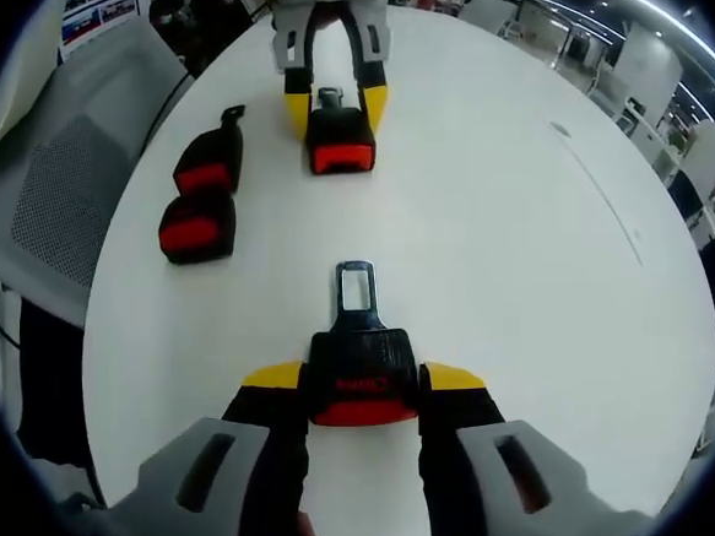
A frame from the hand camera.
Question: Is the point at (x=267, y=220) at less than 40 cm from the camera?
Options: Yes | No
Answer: Yes

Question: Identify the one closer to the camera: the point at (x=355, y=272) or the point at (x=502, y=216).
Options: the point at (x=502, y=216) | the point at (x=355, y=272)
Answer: the point at (x=355, y=272)

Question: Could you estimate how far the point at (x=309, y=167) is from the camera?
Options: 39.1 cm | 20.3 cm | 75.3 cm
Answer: 20.3 cm

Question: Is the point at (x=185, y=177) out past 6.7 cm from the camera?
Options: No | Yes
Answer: Yes

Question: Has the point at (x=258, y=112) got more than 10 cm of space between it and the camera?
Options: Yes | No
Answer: Yes

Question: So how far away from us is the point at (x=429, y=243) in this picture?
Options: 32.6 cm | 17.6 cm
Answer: 17.6 cm

